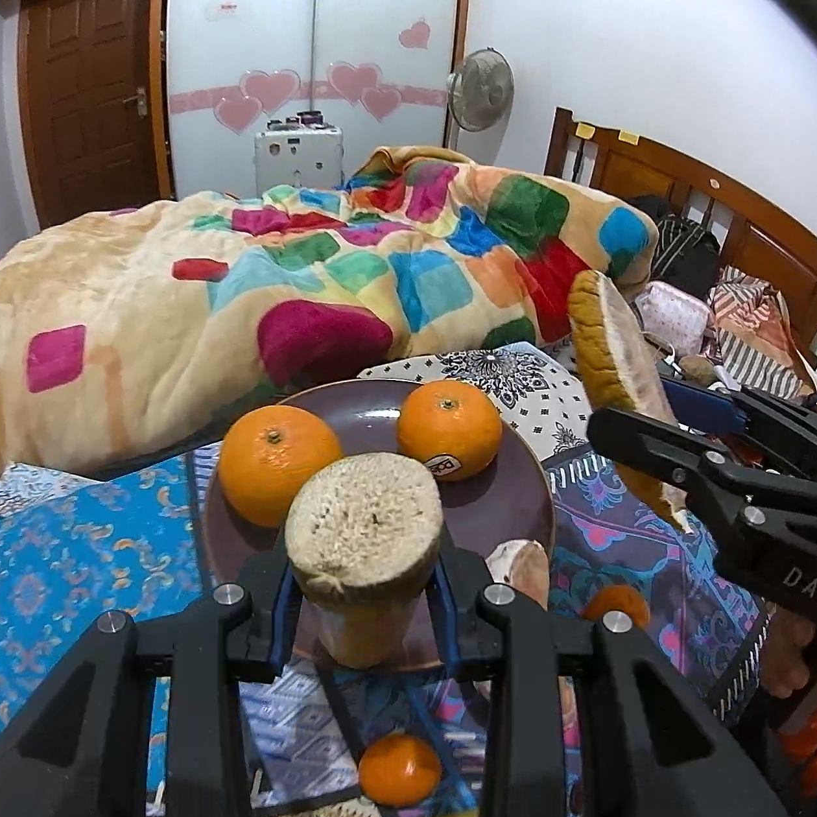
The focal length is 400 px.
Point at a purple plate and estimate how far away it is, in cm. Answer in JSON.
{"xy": [492, 508], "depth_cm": 22.2}
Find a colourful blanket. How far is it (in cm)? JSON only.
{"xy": [117, 332], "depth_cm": 39.4}
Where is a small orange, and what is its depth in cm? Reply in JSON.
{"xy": [275, 446], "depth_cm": 18.8}
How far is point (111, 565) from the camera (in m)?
0.19
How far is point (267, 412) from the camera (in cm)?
20.2
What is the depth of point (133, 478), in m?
0.23
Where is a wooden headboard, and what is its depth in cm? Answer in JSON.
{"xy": [640, 162], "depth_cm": 90.8}
